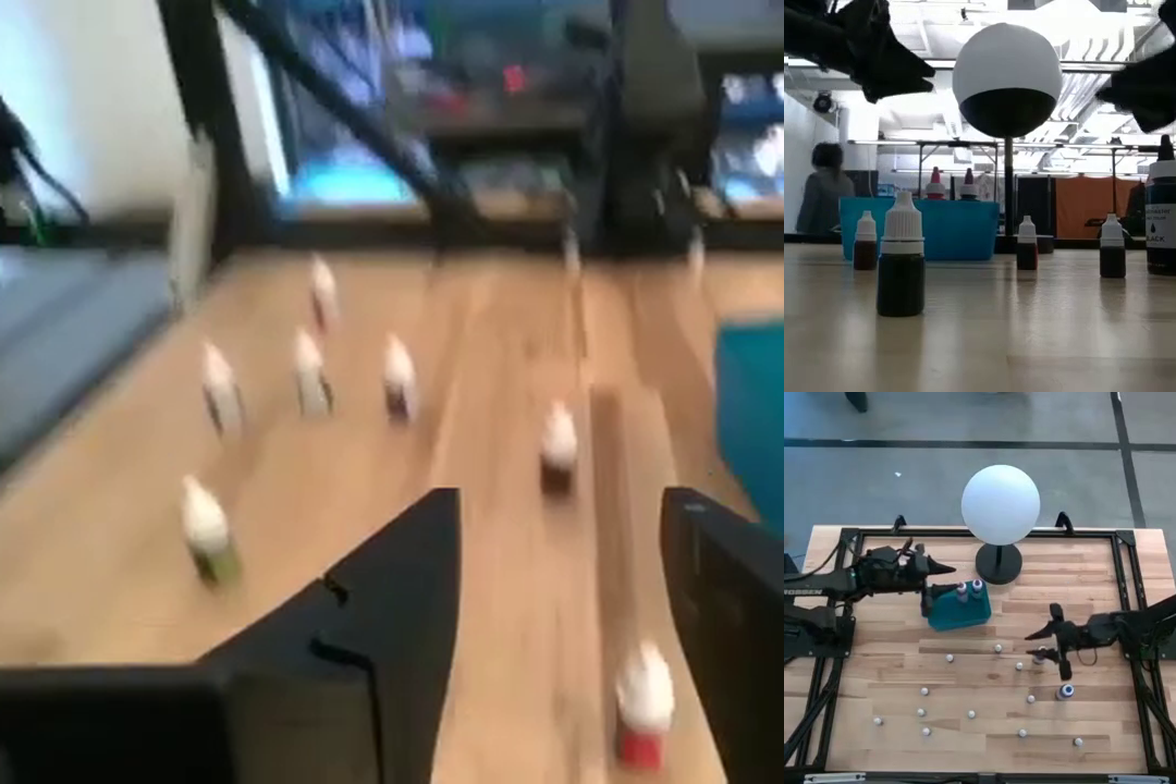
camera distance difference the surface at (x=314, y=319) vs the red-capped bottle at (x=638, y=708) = 33.6 centimetres
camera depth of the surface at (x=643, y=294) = 53.5 centimetres
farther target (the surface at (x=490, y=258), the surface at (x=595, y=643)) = the surface at (x=490, y=258)
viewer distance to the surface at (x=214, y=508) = 32.1 centimetres
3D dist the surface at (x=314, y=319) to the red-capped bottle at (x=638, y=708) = 39.4 centimetres
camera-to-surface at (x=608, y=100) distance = 53.6 centimetres
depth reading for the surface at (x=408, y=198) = 70.8 centimetres
